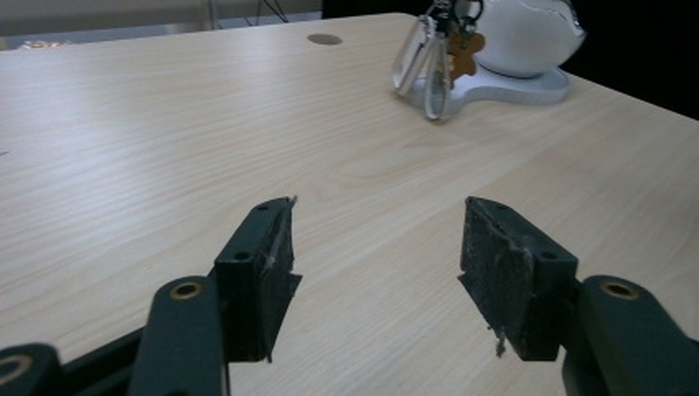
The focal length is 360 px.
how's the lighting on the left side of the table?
it's fairly bright there, with a pale sheen of light reflecting off the wood.
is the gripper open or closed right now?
it's open
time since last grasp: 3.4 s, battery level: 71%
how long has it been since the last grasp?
it's been 3.4 seconds since the last grasp.
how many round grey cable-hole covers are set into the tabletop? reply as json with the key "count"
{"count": 1}
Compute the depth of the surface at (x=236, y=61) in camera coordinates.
394 millimeters.
